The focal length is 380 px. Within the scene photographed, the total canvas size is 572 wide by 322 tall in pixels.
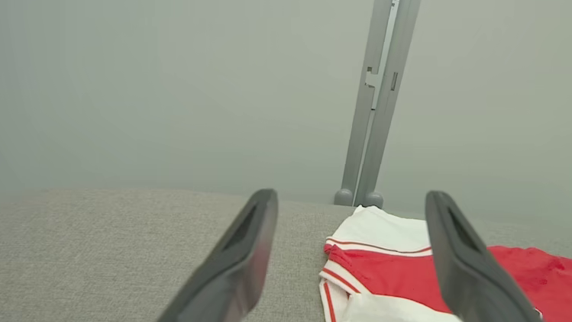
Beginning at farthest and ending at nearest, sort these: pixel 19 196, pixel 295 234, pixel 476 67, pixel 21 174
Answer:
pixel 21 174, pixel 476 67, pixel 19 196, pixel 295 234

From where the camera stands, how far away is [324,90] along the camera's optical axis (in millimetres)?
735

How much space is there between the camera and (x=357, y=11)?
0.675m

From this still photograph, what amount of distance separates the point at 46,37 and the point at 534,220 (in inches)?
42.79

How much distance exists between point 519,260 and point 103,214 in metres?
0.445

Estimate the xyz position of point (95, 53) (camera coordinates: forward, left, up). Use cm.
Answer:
(73.1, 34.1, 19.4)

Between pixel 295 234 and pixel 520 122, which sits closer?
pixel 295 234

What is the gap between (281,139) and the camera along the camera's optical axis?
2.558 ft

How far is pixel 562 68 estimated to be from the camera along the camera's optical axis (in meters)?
0.682

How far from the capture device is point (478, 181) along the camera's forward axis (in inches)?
31.09

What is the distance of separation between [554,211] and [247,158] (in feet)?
2.407

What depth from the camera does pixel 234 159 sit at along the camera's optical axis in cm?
80.1

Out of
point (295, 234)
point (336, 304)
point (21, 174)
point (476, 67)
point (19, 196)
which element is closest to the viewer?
point (336, 304)

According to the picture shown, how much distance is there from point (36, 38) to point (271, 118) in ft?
1.428

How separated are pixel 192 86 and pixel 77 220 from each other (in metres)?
0.391

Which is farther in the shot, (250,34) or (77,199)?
(250,34)

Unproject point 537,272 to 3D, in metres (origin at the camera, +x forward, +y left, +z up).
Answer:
(0.343, -0.257, -0.114)

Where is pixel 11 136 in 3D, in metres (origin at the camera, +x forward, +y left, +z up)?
(0.800, 0.537, 0.047)

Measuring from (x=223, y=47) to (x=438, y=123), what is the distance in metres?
0.448

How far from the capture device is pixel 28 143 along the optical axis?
80.5 cm

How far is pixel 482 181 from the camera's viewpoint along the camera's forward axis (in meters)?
0.787

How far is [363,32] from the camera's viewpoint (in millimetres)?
689

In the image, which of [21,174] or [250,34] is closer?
[250,34]
